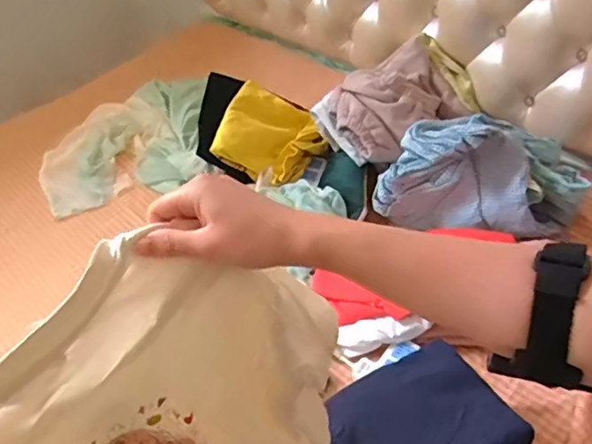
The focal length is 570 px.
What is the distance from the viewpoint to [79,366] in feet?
1.177

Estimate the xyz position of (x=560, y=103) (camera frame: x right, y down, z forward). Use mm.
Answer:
(566, -253, 1218)

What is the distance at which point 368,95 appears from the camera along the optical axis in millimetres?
1246

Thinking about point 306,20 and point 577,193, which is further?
point 306,20

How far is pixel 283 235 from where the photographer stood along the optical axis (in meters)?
0.354

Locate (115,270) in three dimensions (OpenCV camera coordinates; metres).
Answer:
(-0.119, 0.032, 0.374)

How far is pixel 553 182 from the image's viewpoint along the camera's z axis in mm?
1072

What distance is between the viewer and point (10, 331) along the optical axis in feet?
3.830

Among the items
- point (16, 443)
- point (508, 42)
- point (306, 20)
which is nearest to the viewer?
point (16, 443)

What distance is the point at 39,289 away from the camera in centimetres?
123.8

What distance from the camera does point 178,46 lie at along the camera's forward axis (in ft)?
5.661

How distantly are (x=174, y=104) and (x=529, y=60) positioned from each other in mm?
919

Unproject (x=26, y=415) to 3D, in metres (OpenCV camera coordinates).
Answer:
(-0.162, 0.117, 0.340)

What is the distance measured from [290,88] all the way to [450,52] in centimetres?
50.3

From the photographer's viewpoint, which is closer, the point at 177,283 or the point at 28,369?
the point at 28,369

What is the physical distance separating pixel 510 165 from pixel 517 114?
26.9 centimetres

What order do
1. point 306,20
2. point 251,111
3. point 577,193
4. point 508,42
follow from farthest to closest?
point 306,20 → point 251,111 → point 508,42 → point 577,193

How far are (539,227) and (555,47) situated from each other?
36.4 cm

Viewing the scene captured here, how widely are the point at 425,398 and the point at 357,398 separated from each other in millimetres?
96

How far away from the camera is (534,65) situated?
46.75 inches

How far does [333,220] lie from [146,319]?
0.143 meters

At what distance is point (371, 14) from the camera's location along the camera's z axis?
56.31 inches

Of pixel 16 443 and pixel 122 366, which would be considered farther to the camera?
pixel 122 366
